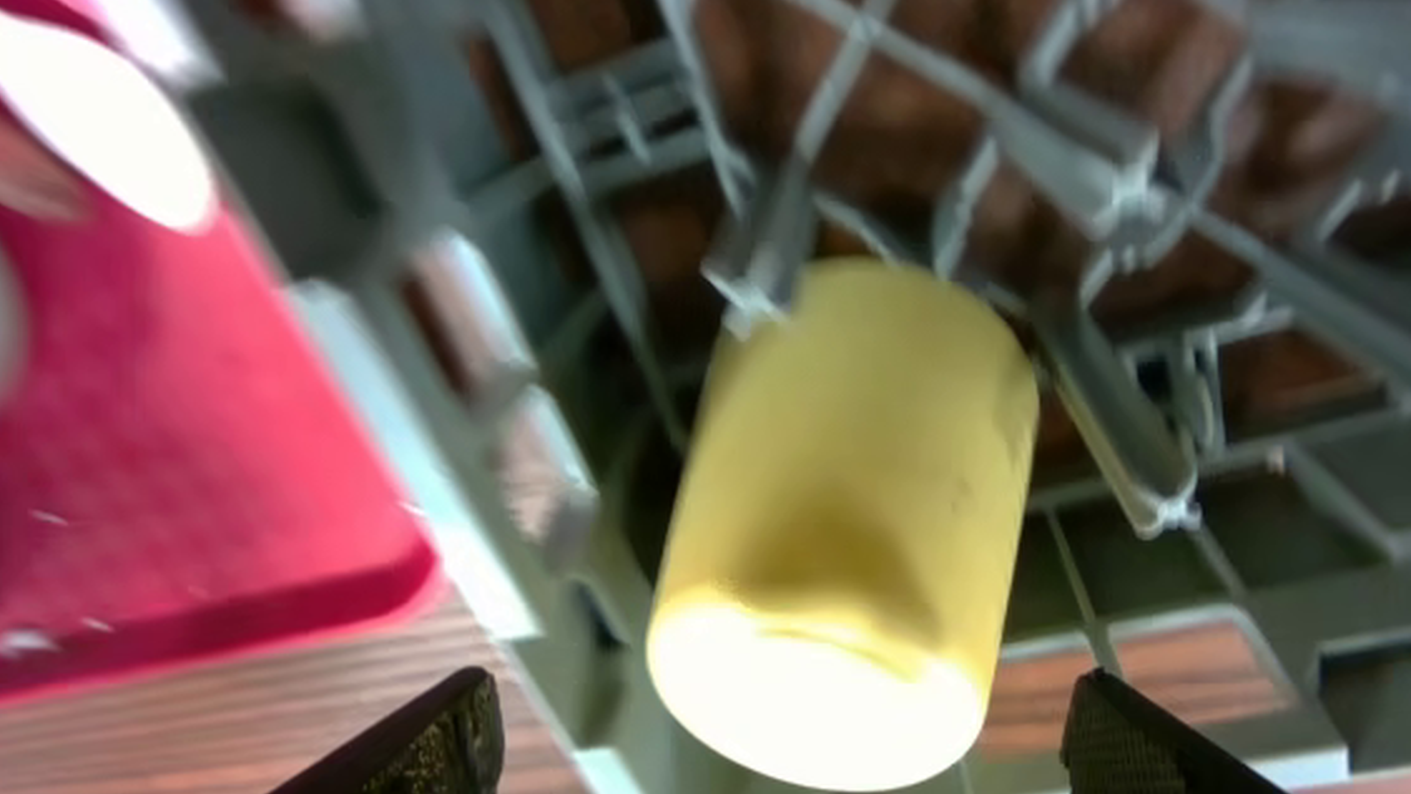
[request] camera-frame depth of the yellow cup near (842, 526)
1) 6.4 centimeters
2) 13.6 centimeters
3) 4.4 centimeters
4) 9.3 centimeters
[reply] 2)
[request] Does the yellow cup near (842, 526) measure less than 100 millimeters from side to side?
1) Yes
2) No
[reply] 1)
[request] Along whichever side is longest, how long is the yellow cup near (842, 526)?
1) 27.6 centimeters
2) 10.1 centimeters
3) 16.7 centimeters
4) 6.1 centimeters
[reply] 2)
